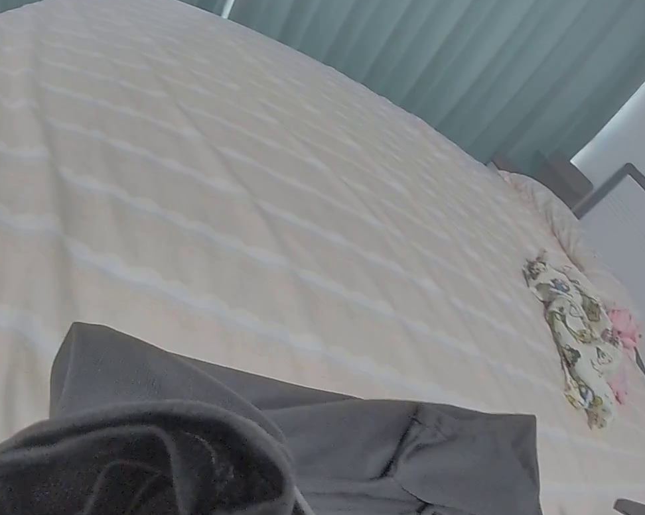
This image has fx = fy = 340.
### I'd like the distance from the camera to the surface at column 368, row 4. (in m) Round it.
roughly 1.24m

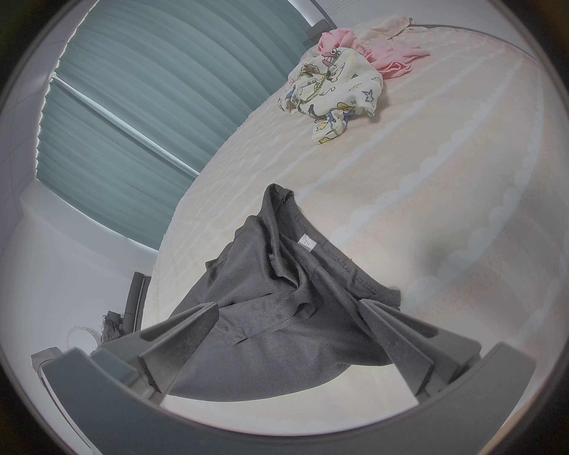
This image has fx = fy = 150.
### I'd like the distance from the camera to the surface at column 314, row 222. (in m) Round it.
roughly 0.16m

